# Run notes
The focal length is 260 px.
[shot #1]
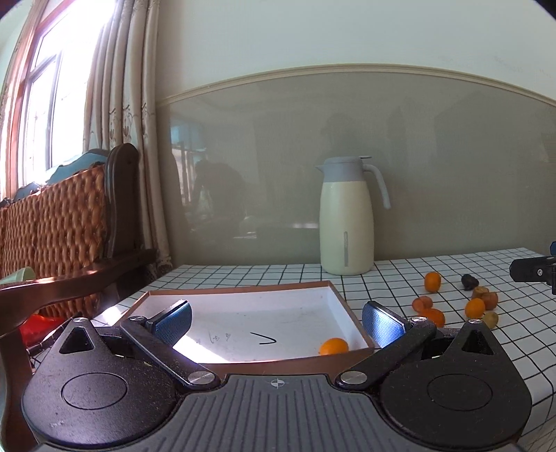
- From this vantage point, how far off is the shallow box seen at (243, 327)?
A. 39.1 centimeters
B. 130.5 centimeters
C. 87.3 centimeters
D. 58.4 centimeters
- A
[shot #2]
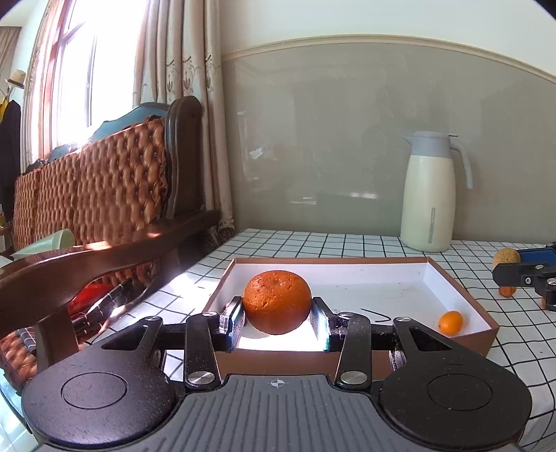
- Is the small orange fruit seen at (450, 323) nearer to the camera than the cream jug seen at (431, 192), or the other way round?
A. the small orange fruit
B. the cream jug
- A
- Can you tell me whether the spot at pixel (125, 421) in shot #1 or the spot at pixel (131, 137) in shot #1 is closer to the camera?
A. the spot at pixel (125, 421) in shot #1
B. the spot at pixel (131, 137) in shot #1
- A
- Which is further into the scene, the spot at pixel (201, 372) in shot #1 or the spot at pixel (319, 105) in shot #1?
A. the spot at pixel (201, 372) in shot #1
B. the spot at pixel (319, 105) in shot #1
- B
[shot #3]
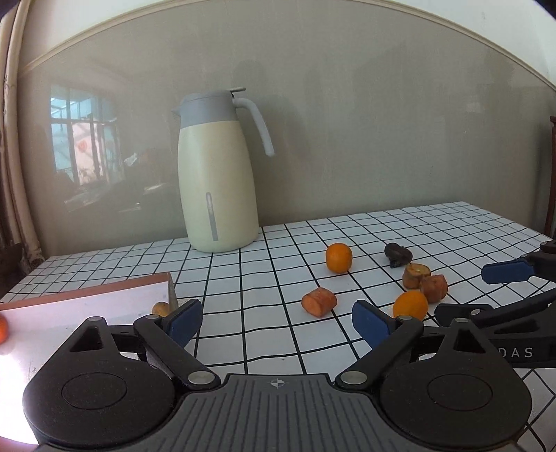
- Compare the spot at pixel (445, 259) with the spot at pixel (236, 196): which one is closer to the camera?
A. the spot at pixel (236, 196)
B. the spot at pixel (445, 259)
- B
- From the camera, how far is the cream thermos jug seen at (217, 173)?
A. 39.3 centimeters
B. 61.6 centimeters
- A
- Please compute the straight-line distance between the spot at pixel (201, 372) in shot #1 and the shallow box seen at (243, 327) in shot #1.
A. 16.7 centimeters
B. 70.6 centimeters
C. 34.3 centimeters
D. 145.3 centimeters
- C
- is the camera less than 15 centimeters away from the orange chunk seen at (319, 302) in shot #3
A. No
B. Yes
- A
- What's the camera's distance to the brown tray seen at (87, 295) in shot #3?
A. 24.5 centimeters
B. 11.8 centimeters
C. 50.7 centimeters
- A
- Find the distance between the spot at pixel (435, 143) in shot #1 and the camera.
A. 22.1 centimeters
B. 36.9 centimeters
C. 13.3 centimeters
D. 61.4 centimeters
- D
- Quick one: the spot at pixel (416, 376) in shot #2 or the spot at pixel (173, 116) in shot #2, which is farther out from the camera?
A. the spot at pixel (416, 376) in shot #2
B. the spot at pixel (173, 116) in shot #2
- B
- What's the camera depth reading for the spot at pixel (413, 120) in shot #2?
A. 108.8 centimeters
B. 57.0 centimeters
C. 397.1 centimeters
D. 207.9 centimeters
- B
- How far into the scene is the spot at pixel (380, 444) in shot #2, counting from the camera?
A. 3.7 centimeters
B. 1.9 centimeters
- A
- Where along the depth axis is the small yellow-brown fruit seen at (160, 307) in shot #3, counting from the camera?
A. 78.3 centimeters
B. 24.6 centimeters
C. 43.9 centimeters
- B
